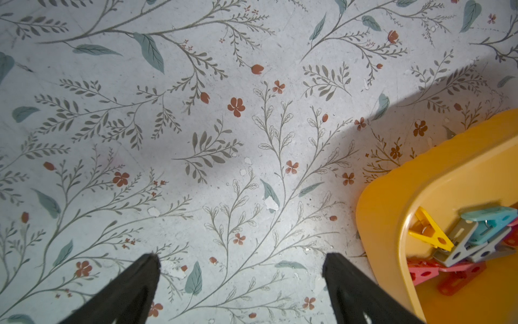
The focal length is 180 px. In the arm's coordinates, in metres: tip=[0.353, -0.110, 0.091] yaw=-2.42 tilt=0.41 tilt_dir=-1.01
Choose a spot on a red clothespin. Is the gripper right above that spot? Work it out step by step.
Red clothespin: at (459, 278)
Spot straight below the gripper: (243, 208)
Offset right in the picture ≈ 0.226 m
Offset up in the picture ≈ -0.071 m
Picture right, in the arm's axes = (cos(yaw), sin(yaw)) = (cos(-2.42), sin(-2.42)) = (-0.751, -0.661)
Picture up, in the arm's axes = (-sin(yaw), cos(yaw)) = (0.661, -0.751)
Move = offset right · picture right + offset up · picture up = 0.226 · (-0.751, -0.661) + (-0.071) · (0.661, -0.751) = (-0.217, -0.096) m
New position = tip + move = (0.353, -0.110) + (-0.217, -0.096) = (0.136, -0.206) m
Distance to move = √((-0.217)² + (-0.096)²) = 0.237 m
Lined up (within 0.02 m)? 0.237 ≥ 0.02, so no
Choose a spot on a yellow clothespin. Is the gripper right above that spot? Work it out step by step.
Yellow clothespin: at (425, 231)
Spot straight below the gripper: (243, 208)
Offset right in the picture ≈ 0.183 m
Offset up in the picture ≈ -0.022 m
Picture right, in the arm's axes = (cos(yaw), sin(yaw)) = (cos(-2.42), sin(-2.42)) = (-0.751, -0.661)
Picture up, in the arm's axes = (-sin(yaw), cos(yaw)) = (0.661, -0.751)
Move = offset right · picture right + offset up · picture up = 0.183 · (-0.751, -0.661) + (-0.022) · (0.661, -0.751) = (-0.152, -0.104) m
New position = tip + move = (0.353, -0.110) + (-0.152, -0.104) = (0.201, -0.214) m
Distance to move = √((-0.152)² + (-0.104)²) = 0.184 m
Lined up (within 0.02 m)? 0.184 ≥ 0.02, so no
